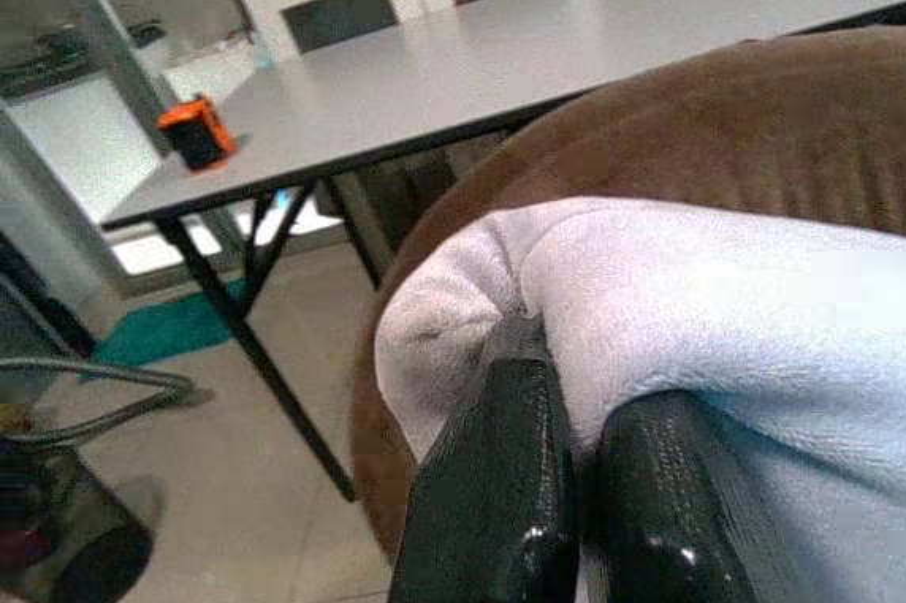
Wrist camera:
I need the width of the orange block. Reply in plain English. About 7.2 cm, judging by the image.
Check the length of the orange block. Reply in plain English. Approximately 10.2 cm.
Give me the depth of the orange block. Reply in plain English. 86.5 cm or so.
